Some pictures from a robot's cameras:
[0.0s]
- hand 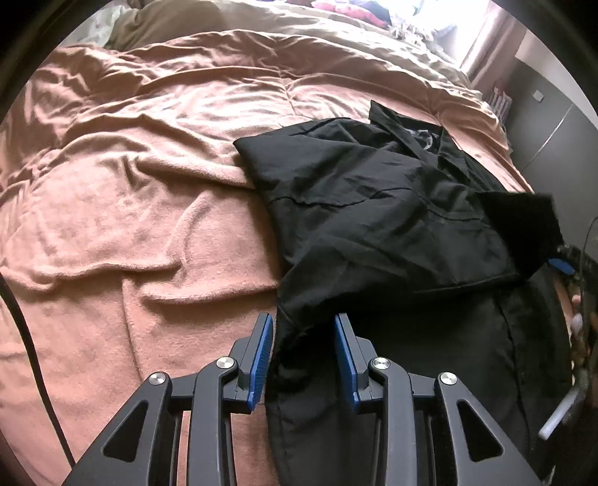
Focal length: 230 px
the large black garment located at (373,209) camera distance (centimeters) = 15
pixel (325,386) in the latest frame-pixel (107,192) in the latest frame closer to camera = pixel (325,386) in the latest frame
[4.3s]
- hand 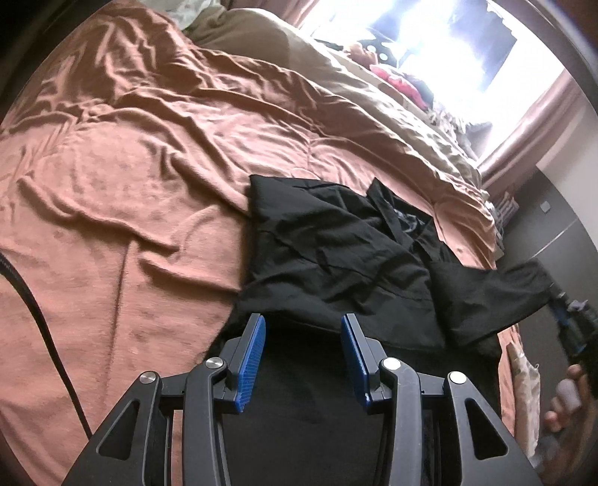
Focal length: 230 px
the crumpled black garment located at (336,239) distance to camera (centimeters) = 25
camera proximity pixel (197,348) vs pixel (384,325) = pixel (197,348)
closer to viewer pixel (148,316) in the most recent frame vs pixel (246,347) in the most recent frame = pixel (246,347) in the most recent frame
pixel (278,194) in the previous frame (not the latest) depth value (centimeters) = 15
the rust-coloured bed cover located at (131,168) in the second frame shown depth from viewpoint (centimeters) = 19
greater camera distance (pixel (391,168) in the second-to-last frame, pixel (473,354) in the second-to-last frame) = pixel (391,168) in the second-to-last frame
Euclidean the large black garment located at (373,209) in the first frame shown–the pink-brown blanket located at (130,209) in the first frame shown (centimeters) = 19
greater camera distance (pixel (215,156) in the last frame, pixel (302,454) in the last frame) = pixel (215,156) in the last frame
